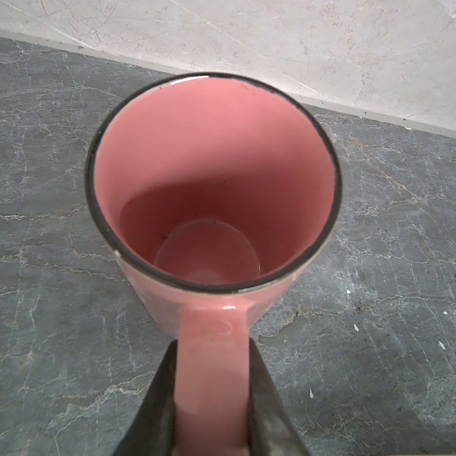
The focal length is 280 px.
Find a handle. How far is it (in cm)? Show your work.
Location: (211, 380)
Edges: (175, 381), (248, 381)
Size in pixels = 248 - 175 = 73 px
Actual size ≈ 1.8 cm
Distance from the camera = focal length · actual size / size in pixels = 280 · 1.8 / 73 = 6.9 cm
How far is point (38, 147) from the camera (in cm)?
22.1
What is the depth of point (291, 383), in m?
0.18
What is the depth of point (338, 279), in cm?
22.2
